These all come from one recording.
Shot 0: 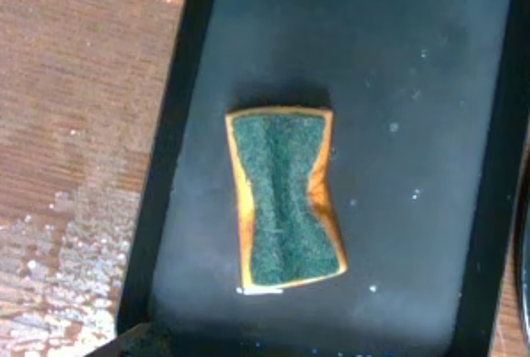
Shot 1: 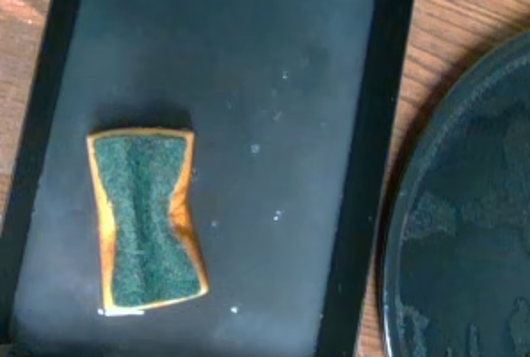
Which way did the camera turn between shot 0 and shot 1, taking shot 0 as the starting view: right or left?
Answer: right
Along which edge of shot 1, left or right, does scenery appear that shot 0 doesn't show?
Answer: right
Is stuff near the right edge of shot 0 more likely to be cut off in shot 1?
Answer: no
